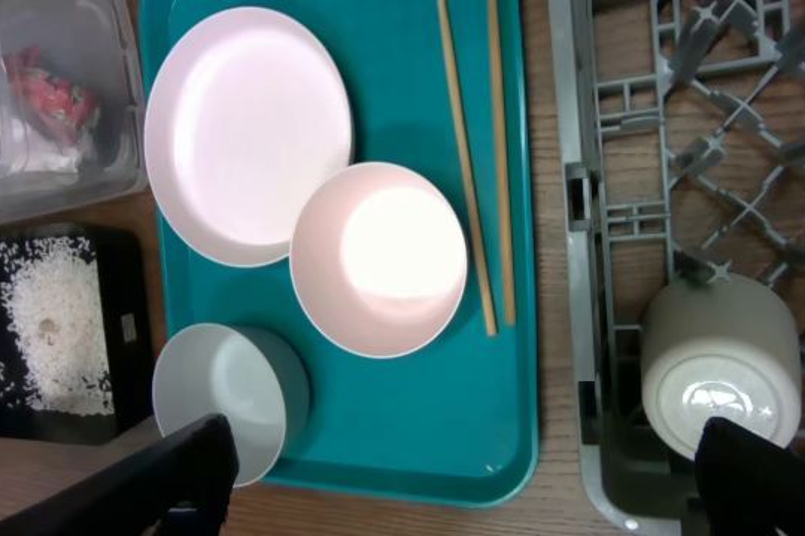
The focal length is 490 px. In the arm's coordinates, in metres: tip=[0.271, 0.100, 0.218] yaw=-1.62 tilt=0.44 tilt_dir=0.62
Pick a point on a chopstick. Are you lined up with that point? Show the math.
Chopstick: pixel (489, 320)
Where the gripper would land: (562, 291)
Gap right in the image ≈ -0.046 m
Gap up in the image ≈ -0.020 m
Image right, in the arm's axes = (cos(yaw), sin(yaw)) = (cos(-1.62), sin(-1.62)) = (-0.049, -0.999)
Image up, in the arm's axes = (-sin(yaw), cos(yaw)) = (0.999, -0.049)
Move = gap right × image right + gap up × image up = -0.046 × (-0.049, -0.999) + (-0.020) × (0.999, -0.049) = (-0.018, 0.047) m
New position = tip + move = (0.271, 0.100) + (-0.018, 0.047) = (0.253, 0.147) m
Distance to move = √((-0.018)² + 0.047²) = 0.050 m
Lined up (within 0.02 m)? 0.050 ≥ 0.02, so no
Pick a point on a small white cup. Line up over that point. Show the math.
Small white cup: pixel (722, 341)
Where the gripper would land: (562, 291)
Gap right in the image ≈ 0.070 m
Gap up in the image ≈ -0.002 m
Image right, in the arm's axes = (cos(yaw), sin(yaw)) = (cos(-1.62), sin(-1.62)) = (-0.049, -0.999)
Image up, in the arm's axes = (-sin(yaw), cos(yaw)) = (0.999, -0.049)
Move = gap right × image right + gap up × image up = 0.070 × (-0.049, -0.999) + (-0.002) × (0.999, -0.049) = (-0.005, -0.070) m
New position = tip + move = (0.271, 0.100) + (-0.005, -0.070) = (0.266, 0.030) m
Distance to move = √((-0.005)² + (-0.070)²) = 0.070 m
Lined up before moving (within 0.02 m)? 0.070 ≥ 0.02, so no
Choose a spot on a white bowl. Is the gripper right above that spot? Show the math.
White bowl: pixel (248, 131)
Where the gripper would land: (562, 291)
Gap right in the image ≈ -0.237 m
Gap up in the image ≈ 0.111 m
Image right, in the arm's axes = (cos(yaw), sin(yaw)) = (cos(-1.62), sin(-1.62)) = (-0.049, -0.999)
Image up, in the arm's axes = (-sin(yaw), cos(yaw)) = (0.999, -0.049)
Move = gap right × image right + gap up × image up = -0.237 × (-0.049, -0.999) + 0.111 × (0.999, -0.049) = (0.123, 0.231) m
New position = tip + move = (0.271, 0.100) + (0.123, 0.231) = (0.394, 0.331) m
Distance to move = √(0.123² + 0.231²) = 0.262 m
Lined up (within 0.02 m)? 0.262 ≥ 0.02, so no
